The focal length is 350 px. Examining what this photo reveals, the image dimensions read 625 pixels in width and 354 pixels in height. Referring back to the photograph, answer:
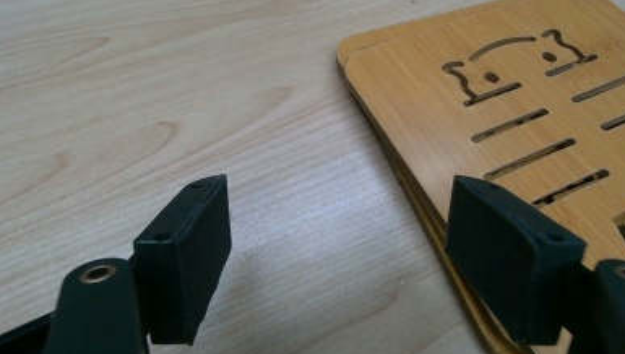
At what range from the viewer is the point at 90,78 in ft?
0.49

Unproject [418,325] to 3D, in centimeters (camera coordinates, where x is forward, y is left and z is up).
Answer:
(10.9, -3.3, -4.6)

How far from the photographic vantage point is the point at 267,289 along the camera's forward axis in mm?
112

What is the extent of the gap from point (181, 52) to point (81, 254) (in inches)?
3.79

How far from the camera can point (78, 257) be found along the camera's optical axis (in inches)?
4.47

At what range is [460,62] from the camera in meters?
0.15

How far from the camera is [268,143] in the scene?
13.9 cm

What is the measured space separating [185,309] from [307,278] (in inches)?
2.08

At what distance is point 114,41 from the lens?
0.532ft

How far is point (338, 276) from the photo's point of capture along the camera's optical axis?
0.378 feet

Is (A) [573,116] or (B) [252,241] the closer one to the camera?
(B) [252,241]

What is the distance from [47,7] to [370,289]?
0.660ft

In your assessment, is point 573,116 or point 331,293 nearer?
point 331,293

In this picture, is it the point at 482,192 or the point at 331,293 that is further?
the point at 331,293

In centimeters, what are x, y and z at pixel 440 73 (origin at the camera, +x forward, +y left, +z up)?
(15.1, -5.4, 4.4)

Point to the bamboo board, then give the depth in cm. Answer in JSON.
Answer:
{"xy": [497, 91], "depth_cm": 15.0}

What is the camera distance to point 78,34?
163 millimetres

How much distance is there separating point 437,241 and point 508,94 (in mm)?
73
